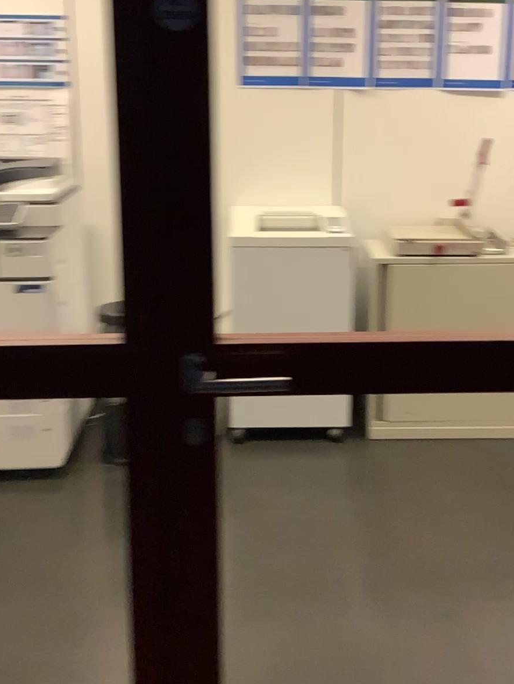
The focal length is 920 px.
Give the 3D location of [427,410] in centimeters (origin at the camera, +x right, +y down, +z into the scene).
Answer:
(71, 29, 385)

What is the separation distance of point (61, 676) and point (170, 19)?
1755mm

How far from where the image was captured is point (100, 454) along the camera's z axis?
3.64m

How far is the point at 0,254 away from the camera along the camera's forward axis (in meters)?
3.38

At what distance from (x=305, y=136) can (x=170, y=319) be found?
105 inches

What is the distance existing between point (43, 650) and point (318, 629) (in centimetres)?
74

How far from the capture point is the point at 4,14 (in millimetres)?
3689

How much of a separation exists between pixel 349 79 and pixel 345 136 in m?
0.25

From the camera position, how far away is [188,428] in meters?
1.54

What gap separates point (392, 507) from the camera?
3317mm

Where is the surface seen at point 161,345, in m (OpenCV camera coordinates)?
(-0.15, 0.01, 1.48)

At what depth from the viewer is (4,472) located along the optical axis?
3.57 meters

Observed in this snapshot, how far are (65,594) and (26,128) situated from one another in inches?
75.4

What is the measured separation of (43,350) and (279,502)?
1999 mm

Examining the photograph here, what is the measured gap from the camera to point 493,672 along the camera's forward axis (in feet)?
7.94

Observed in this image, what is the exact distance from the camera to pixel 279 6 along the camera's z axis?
380 cm

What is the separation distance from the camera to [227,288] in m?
3.71

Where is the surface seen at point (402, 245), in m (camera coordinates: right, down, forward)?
(0.61, -0.40, 3.83)
